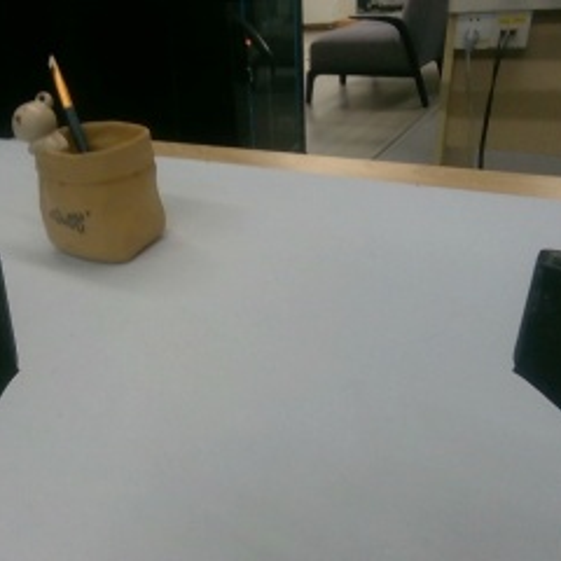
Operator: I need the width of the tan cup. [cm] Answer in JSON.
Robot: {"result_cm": 8}
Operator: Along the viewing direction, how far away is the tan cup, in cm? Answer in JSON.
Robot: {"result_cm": 32}
